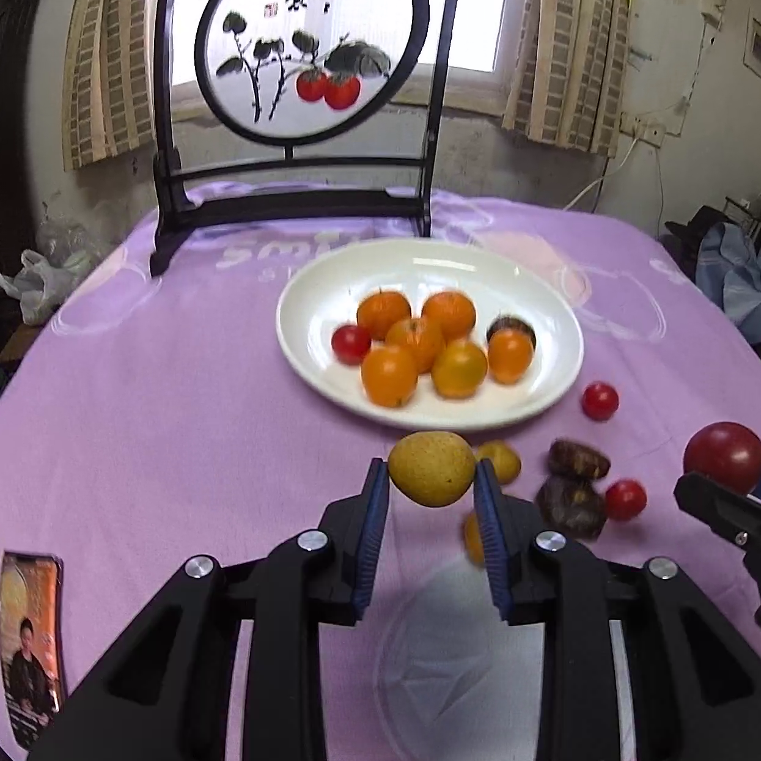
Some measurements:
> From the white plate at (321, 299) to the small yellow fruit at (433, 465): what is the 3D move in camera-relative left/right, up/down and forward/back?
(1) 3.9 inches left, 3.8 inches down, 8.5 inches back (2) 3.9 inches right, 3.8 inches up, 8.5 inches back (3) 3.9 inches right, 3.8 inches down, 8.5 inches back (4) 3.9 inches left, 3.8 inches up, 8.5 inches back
(3) 3.9 inches right, 3.8 inches down, 8.5 inches back
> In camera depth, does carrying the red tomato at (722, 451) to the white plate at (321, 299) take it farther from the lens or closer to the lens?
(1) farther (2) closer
(1) farther
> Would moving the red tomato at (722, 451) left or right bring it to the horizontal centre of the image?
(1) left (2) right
(1) left
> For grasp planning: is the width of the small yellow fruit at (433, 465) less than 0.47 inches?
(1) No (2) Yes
(1) No
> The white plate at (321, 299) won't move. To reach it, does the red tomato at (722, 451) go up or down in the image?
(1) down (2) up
(2) up
